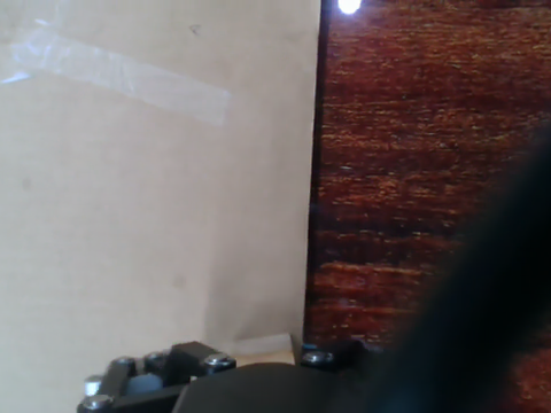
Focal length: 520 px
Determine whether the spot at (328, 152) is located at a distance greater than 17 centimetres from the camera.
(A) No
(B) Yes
(B)

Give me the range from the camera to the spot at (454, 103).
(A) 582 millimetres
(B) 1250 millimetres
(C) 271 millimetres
(C)

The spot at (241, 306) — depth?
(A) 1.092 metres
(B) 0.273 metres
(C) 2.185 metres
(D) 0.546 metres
(B)

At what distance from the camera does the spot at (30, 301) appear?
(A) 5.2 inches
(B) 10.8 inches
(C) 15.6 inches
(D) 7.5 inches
(B)

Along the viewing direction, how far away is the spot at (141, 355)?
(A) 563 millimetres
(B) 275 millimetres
(B)

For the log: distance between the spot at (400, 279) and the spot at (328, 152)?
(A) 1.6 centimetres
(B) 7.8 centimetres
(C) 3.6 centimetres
(B)

